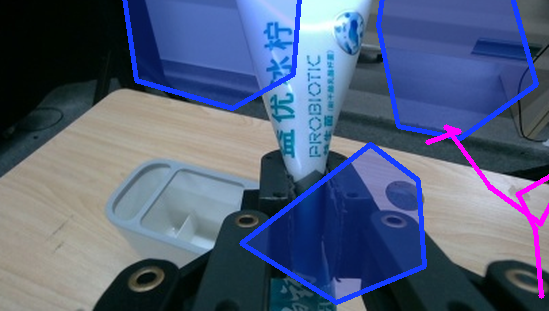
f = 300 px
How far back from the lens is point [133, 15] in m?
1.272 meters
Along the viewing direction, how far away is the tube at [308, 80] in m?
0.079 meters
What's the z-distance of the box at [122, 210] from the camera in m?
0.270 meters
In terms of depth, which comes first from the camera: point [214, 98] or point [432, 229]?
Point [432, 229]
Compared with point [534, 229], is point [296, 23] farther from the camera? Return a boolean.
False
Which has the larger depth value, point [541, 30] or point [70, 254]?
Point [541, 30]
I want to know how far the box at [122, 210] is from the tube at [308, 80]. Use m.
0.253 meters
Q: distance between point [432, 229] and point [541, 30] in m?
1.165 meters
